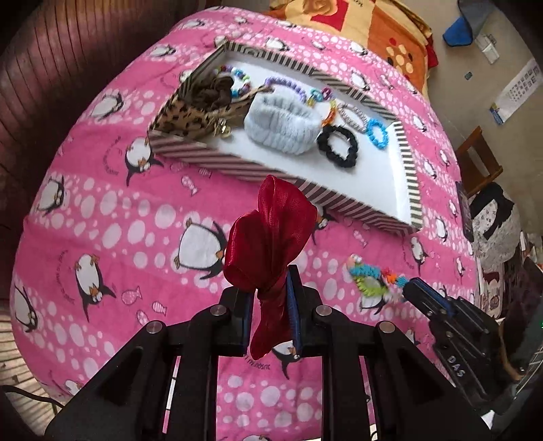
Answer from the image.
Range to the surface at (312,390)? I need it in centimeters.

15.5

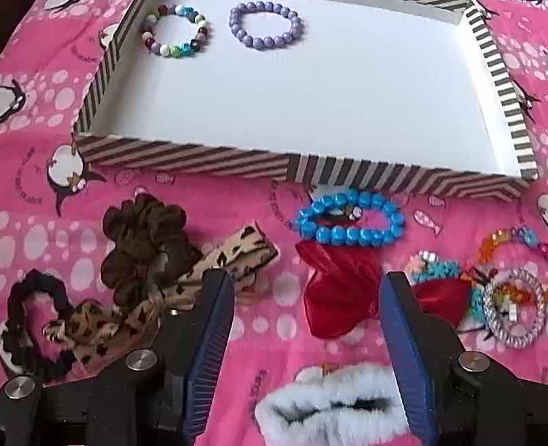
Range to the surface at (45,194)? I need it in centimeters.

26.7

